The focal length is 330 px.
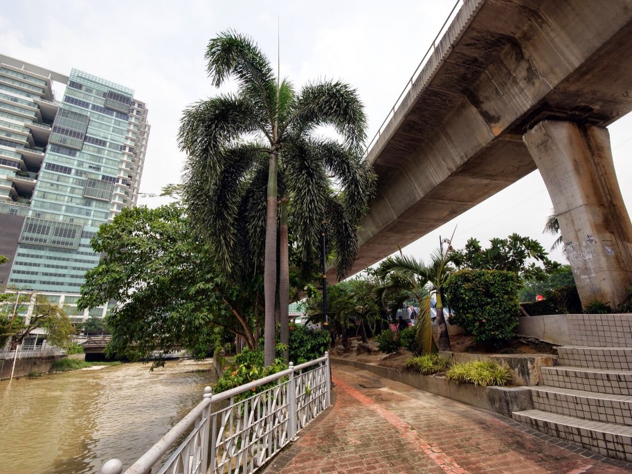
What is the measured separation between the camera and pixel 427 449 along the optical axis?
4417 mm

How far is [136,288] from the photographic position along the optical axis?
1233 cm

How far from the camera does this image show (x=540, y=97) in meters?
6.77

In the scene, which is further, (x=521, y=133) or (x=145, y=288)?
(x=145, y=288)

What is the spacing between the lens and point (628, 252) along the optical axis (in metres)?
6.78

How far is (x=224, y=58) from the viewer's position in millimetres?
8426

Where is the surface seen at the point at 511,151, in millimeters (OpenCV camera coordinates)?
(5112, -2249, 8486)

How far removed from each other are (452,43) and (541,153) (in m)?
3.22

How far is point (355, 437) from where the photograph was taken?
4928 mm

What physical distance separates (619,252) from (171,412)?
1598 centimetres

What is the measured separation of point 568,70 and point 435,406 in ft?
23.1

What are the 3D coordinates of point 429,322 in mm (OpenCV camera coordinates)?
(3172, 2375, 9081)

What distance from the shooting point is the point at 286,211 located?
9597 millimetres

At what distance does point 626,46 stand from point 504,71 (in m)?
2.05

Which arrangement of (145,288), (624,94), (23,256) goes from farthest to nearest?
(23,256) > (145,288) > (624,94)

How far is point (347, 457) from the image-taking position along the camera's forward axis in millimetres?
4273

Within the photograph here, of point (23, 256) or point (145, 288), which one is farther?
point (23, 256)

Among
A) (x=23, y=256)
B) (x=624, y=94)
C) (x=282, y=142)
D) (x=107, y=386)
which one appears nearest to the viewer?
(x=624, y=94)

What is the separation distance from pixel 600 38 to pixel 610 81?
4.15 feet

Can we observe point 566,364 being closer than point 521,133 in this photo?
Yes

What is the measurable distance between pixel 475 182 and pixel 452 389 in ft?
19.8

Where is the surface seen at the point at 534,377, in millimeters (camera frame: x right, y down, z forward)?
(3925, 2527, 5829)

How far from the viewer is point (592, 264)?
6667 millimetres
